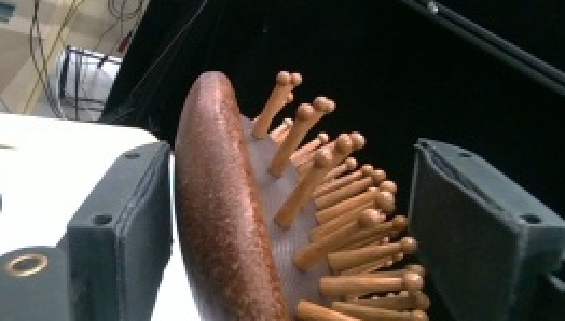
> How far off is the point at [456, 141] from whoever took this picture? In cm, please. A rough figure will do.
120 cm.
> What's the depth to the point at [514, 20]? In cm, please. A rough figure will do.
111 cm.
> What's the distance from my viewpoint to the point at [492, 311]? In cm, please. A rough figure will do.
8 cm.
